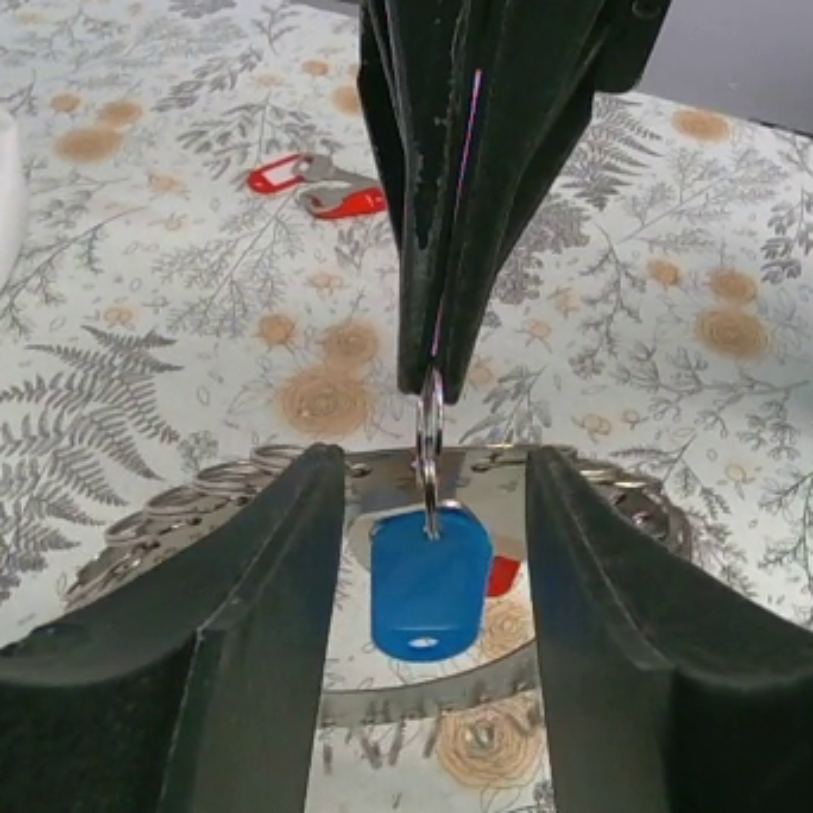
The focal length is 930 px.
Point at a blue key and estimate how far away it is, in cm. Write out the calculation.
Location: (429, 583)
Edge pixels: (372, 584), (486, 584)
Span in pixels = 486 - 372 = 114 px
Real span ~ 2.1 cm
Distance = focal length * real span / span in pixels = 930 * 2.1 / 114 = 17.1 cm
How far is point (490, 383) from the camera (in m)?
0.457
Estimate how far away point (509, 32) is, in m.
0.141
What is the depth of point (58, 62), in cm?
64.7
